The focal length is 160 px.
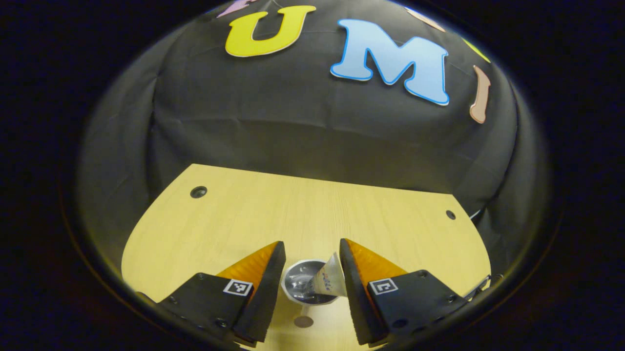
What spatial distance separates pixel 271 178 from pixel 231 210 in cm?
19.3

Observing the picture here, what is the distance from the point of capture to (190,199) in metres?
0.349

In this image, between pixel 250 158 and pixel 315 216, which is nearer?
pixel 315 216

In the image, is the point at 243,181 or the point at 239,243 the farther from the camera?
the point at 243,181

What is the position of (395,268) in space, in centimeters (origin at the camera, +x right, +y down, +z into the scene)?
(5.9, 7.3, 8.3)

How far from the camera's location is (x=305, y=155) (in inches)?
20.14

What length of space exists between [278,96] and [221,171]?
352 mm

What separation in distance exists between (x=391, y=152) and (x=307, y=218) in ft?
1.215

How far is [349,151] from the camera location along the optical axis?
49.4cm

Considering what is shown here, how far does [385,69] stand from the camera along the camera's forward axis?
325 millimetres

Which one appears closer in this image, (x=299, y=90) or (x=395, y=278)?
(x=395, y=278)

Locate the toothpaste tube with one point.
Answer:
(329, 282)

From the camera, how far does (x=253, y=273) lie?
0.084m

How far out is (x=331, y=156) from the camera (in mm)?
506

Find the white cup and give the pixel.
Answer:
(299, 288)

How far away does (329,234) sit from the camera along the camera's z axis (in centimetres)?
33.9

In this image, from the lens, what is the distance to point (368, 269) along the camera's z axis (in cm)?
8.8

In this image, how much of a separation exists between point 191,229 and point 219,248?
100 mm

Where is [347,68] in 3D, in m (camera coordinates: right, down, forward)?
(0.108, -0.384, 0.355)

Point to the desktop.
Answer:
(234,219)
